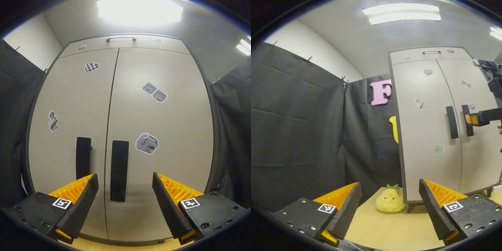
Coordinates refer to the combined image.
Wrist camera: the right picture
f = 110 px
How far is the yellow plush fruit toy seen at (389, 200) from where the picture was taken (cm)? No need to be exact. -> 52 cm
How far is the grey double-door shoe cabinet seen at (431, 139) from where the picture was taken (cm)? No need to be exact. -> 43 cm
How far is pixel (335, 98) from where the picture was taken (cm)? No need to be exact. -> 115 cm
